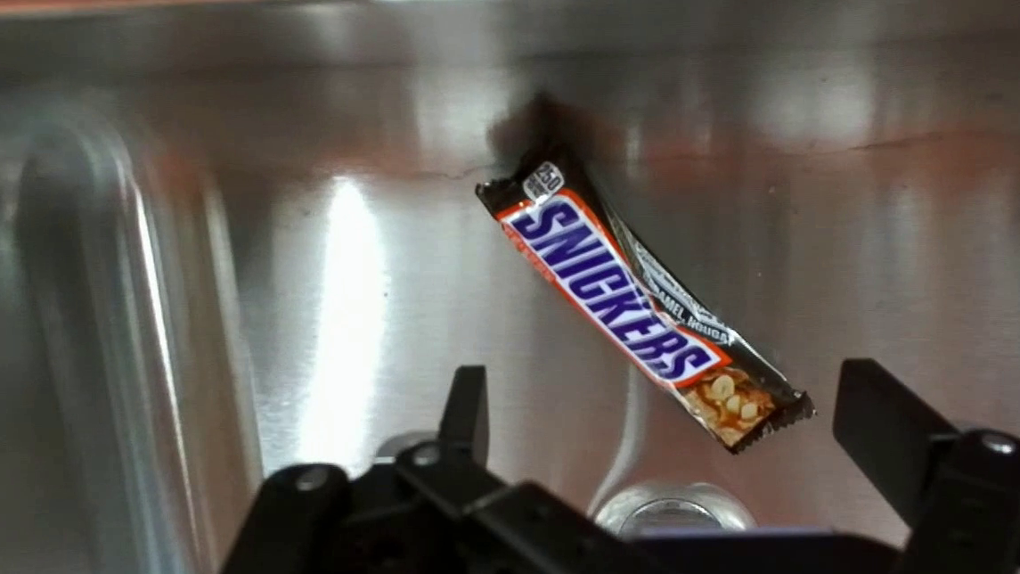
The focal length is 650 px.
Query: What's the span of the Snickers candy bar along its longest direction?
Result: It measures roughly 11.9 cm.
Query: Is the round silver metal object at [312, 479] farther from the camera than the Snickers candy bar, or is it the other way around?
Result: Looks like the Snickers candy bar.
